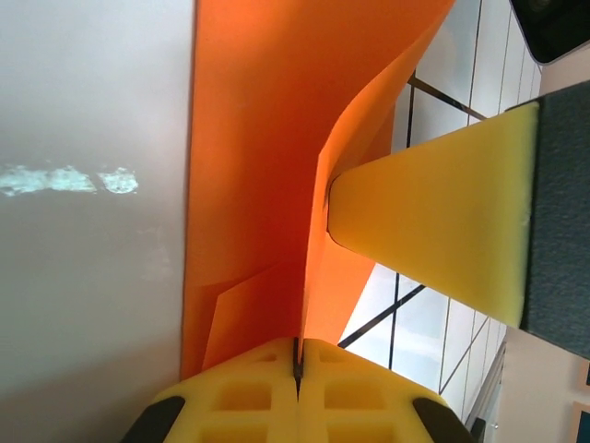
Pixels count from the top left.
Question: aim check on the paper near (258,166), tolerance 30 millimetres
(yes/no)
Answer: No

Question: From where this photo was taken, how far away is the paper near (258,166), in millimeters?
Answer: Approx. 84 millimetres

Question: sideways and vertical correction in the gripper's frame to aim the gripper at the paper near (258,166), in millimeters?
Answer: Left 9 millimetres, up 47 millimetres

